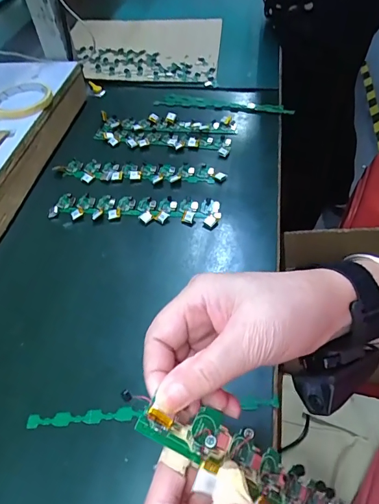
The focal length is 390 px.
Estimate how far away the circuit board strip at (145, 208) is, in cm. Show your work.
Edge pixels: (53, 205), (221, 215)
True size ≈ 22.3 cm
Size in the image = √((221 - 53)² + (215 - 205)²) = 168 px
Depth = focal length · true size / size in the image = 390 · 22.3 / 168 = 51.8 cm
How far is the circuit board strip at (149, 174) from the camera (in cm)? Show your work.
Edge pixels: (53, 170), (225, 174)
True size ≈ 25.0 cm
Size in the image = √((225 - 53)² + (174 - 170)²) = 172 px
Depth = focal length · true size / size in the image = 390 · 25.0 / 172 = 56.7 cm
